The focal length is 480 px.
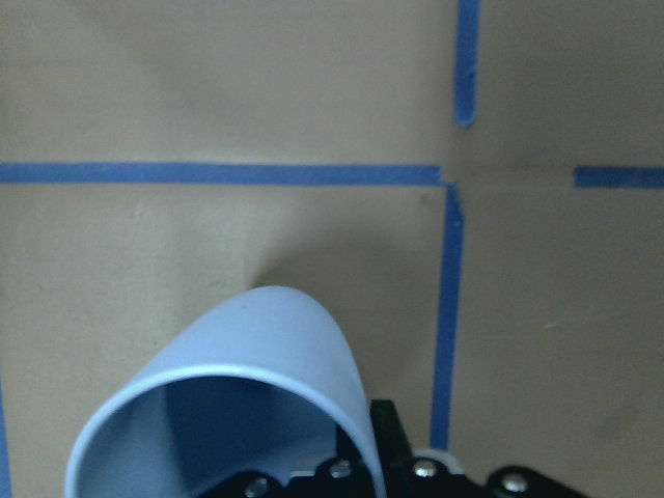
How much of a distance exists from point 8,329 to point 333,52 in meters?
0.22

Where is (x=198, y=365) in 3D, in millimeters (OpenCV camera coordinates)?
(-36, 31, 127)

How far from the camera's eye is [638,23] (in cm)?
21.7

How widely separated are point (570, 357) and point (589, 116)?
4.72 inches

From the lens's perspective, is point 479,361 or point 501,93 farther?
point 479,361

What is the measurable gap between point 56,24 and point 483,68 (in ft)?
0.66

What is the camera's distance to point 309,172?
0.23 m

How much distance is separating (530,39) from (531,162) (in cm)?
5.6

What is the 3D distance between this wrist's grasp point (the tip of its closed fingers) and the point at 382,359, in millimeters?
89

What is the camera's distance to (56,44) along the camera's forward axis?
22.3cm

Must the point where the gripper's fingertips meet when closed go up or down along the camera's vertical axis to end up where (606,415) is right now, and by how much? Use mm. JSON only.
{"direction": "down", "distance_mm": 30}

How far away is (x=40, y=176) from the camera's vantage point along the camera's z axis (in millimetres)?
235

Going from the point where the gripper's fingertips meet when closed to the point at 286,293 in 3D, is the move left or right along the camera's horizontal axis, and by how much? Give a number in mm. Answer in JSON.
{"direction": "left", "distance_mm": 35}

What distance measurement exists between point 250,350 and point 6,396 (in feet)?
0.66

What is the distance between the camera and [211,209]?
0.24 metres

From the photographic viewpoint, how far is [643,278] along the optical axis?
0.782ft

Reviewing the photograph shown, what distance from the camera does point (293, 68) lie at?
22.4cm

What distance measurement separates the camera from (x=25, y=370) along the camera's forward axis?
253mm

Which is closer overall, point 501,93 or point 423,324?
point 501,93

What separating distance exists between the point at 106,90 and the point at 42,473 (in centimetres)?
21.0

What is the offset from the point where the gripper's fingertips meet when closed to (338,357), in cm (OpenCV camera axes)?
(-1.1, -2.0, 0.9)

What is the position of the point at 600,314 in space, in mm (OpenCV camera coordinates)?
(133, 34, 242)

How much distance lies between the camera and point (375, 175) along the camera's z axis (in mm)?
232

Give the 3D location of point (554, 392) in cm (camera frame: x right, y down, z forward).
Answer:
(11.4, 7.5, 25.0)
